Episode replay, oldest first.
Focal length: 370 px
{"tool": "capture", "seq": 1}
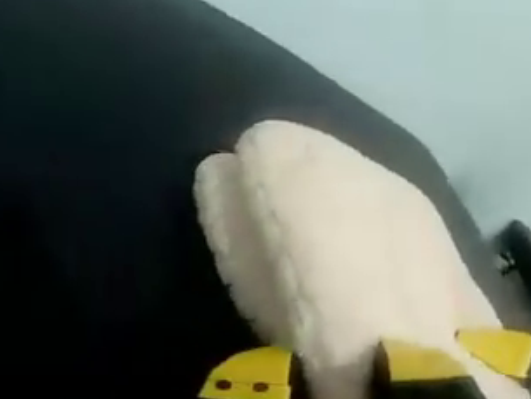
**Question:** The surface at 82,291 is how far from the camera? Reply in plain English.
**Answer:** The picture puts the surface at 82,291 at a depth of 14.5 centimeters.

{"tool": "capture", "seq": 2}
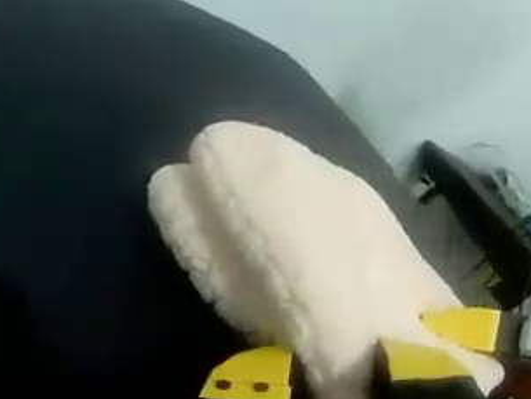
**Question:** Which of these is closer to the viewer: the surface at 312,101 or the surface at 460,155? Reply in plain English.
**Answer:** Of the surface at 312,101 and the surface at 460,155, the camera is closer to the surface at 312,101.

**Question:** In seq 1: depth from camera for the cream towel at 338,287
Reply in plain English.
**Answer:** The distance from the camera to the cream towel at 338,287 is 12.2 centimeters.

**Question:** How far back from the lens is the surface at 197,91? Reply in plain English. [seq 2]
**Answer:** The surface at 197,91 has a depth from the camera of 36.2 centimeters.

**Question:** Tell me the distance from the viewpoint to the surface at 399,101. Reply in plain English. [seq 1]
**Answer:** Measured from the camera, the surface at 399,101 is 60.9 centimeters away.

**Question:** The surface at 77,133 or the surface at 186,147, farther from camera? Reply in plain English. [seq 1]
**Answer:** From the camera's viewpoint, the farther of the surface at 77,133 and the surface at 186,147 is the surface at 186,147.

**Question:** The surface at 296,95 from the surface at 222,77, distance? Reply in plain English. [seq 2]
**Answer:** The estimated distance from the surface at 222,77 to the surface at 296,95 is 16.5 centimeters.

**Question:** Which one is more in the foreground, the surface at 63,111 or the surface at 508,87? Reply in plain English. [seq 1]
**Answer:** Comparing the surface at 63,111 and the surface at 508,87, the smaller distance from the camera belongs to the surface at 63,111.

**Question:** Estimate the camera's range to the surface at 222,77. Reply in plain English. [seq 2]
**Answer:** The surface at 222,77 sits 42.1 centimeters from the camera.

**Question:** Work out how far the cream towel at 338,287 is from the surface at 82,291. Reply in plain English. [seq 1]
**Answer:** Measured point to point, the cream towel at 338,287 and the surface at 82,291 are 10.9 centimeters apart.

